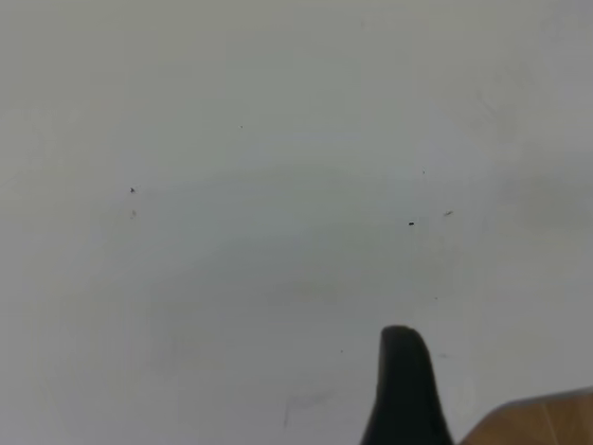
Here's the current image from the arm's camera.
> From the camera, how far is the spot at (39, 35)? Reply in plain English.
The range from the camera to the spot at (39, 35) is 56.9 centimeters.
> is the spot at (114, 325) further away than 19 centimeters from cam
Yes.
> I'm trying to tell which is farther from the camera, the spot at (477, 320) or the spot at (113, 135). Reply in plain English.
Of the spot at (477, 320) and the spot at (113, 135), the camera is farther from the spot at (113, 135).
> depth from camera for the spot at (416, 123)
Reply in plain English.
The z-distance from the camera to the spot at (416, 123) is 50.3 centimeters.
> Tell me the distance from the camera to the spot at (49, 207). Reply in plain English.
The photo places the spot at (49, 207) at a depth of 48.9 centimeters.
